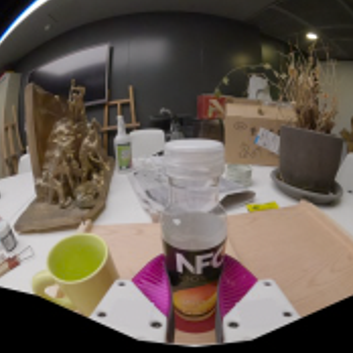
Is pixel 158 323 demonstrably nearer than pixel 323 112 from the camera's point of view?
Yes

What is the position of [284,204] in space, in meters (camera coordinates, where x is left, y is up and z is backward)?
(-0.290, -0.072, -0.409)

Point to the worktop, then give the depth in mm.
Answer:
(323,244), 235 mm

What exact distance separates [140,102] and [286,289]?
7.810 ft

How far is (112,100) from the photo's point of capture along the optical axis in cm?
209.9

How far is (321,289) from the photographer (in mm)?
148

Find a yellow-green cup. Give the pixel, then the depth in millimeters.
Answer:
(78, 268), 180 millimeters

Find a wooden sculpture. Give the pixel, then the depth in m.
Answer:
(63, 157), 0.371 m

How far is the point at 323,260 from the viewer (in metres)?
0.20

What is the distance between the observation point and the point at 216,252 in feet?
0.34

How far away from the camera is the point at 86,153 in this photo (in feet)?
1.61

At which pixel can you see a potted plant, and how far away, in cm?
(309, 138), 35.5 cm

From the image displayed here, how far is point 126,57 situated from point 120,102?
0.67 metres

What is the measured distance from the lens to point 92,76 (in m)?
1.87

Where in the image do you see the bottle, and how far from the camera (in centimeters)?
(195, 244), 9.8 centimeters

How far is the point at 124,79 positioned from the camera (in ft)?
6.68

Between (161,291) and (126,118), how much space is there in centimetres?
238.4

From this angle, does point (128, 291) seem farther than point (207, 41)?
No

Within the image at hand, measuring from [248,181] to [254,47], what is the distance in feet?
9.14

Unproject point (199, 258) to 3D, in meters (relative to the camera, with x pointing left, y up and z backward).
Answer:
(-0.013, -0.050, -0.100)

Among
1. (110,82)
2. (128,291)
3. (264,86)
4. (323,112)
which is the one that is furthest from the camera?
(110,82)

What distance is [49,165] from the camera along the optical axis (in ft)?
1.39
